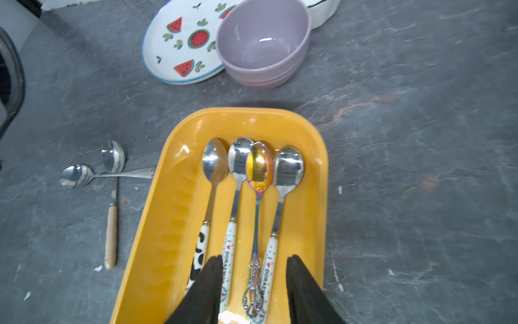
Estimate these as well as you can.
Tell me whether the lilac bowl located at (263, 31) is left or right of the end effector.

right

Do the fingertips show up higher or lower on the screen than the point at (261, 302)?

higher

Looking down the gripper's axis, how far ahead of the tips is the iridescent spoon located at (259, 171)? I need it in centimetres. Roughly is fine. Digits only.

12

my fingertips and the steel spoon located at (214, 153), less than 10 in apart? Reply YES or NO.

YES

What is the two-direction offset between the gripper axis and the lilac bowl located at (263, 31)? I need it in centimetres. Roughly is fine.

right by 1, then up by 13

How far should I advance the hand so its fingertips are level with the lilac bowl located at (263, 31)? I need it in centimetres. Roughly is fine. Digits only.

24

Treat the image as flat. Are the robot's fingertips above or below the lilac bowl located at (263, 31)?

below

